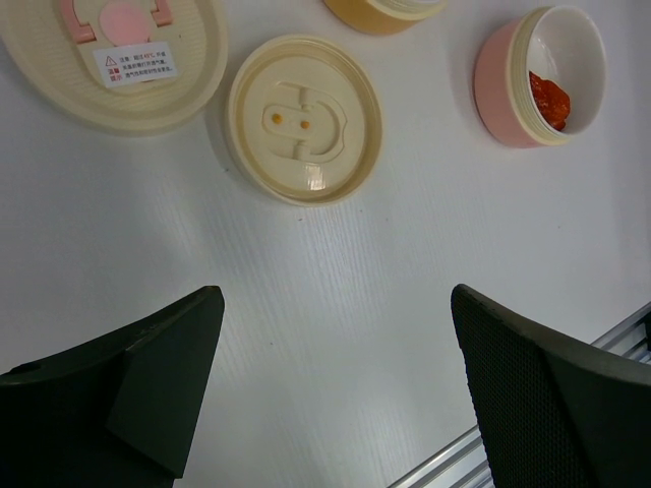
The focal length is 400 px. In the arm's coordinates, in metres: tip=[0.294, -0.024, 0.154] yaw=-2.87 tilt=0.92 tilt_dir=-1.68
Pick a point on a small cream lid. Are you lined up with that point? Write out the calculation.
Small cream lid: at (303, 116)
Where the gripper would land if lowered straight down: (246, 265)
Offset right in the picture ≈ 0.039 m
Offset up in the picture ≈ 0.104 m
Picture right, in the arm's axes = (cos(yaw), sin(yaw)) = (cos(-2.87), sin(-2.87)) = (-0.963, -0.268)
Picture up, in the arm's axes = (-sin(yaw), cos(yaw)) = (0.268, -0.963)
Move = offset right × picture right + offset up × picture up = 0.039 × (-0.963, -0.268) + 0.104 × (0.268, -0.963) = (-0.010, -0.111) m
Goal = tip + move = (0.294, -0.024) + (-0.010, -0.111) = (0.284, -0.135) m
Length of the move = √((-0.010)² + (-0.111)²) = 0.111 m
Lined up (within 0.02 m)? 0.111 ≥ 0.02, so no
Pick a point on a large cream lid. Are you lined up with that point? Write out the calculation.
Large cream lid: at (53, 38)
Where the gripper would land if lowered straight down: (246, 265)
Offset right in the picture ≈ -0.105 m
Offset up in the picture ≈ 0.125 m
Picture right, in the arm's axes = (cos(yaw), sin(yaw)) = (cos(-2.87), sin(-2.87)) = (-0.963, -0.268)
Picture up, in the arm's axes = (-sin(yaw), cos(yaw)) = (0.268, -0.963)
Move = offset right × picture right + offset up × picture up = -0.105 × (-0.963, -0.268) + 0.125 × (0.268, -0.963) = (0.135, -0.092) m
Goal = tip + move = (0.294, -0.024) + (0.135, -0.092) = (0.429, -0.116) m
Length of the move = √(0.135² + (-0.092)²) = 0.163 m
Lined up (within 0.02 m)? 0.163 ≥ 0.02, so no
